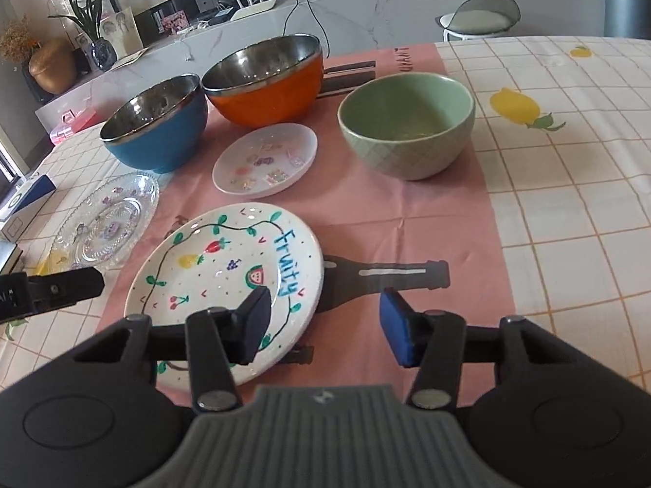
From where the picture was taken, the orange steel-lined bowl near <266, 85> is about 29.9 cm away.
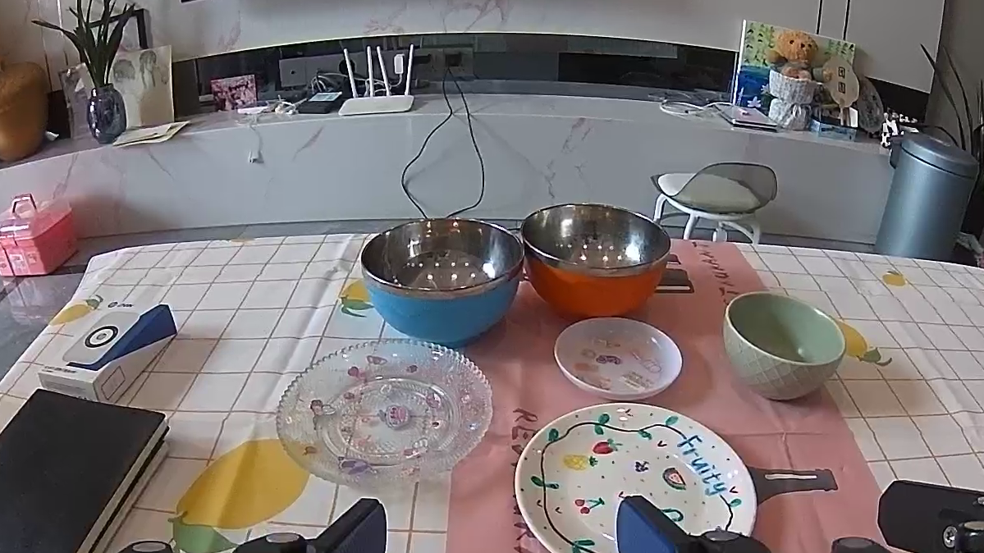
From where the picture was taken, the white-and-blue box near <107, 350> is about 42.5 cm away.
